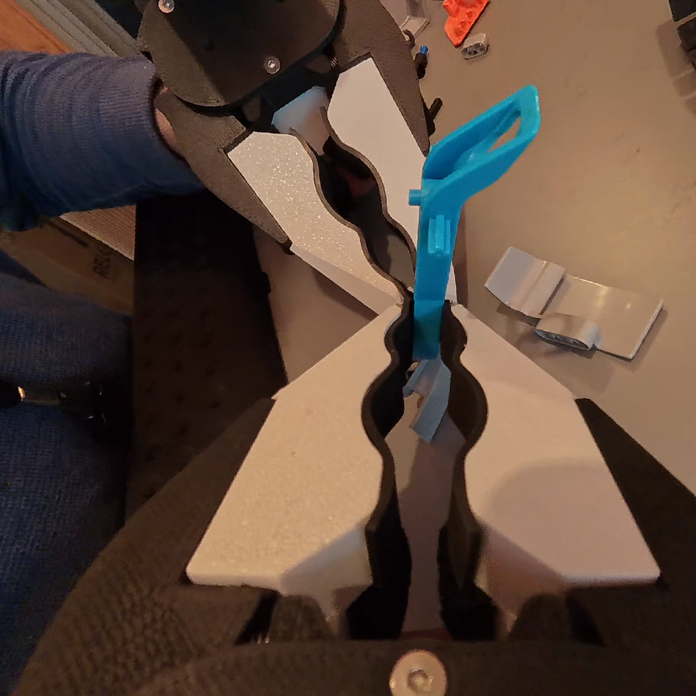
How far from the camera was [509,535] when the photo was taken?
0.214 ft

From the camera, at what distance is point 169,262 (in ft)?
1.131

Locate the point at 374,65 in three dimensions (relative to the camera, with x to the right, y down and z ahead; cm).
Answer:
(1.2, -10.2, 17.5)

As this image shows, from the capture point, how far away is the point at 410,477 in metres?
0.179

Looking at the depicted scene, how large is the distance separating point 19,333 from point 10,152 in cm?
17.7

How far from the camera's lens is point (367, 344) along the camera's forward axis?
0.365 ft

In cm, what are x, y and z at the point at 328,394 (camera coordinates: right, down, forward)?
(-0.3, 0.9, 9.7)

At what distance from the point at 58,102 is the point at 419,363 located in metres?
0.304

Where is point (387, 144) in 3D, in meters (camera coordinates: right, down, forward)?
(0.016, -0.074, 0.175)

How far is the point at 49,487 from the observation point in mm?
231

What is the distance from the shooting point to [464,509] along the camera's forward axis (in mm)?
70

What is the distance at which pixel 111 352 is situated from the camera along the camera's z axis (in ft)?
1.009

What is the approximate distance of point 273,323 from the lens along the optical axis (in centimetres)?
27.7

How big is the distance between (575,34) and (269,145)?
173mm

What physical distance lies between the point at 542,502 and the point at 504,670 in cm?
2.7

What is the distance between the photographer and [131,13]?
16.664 ft
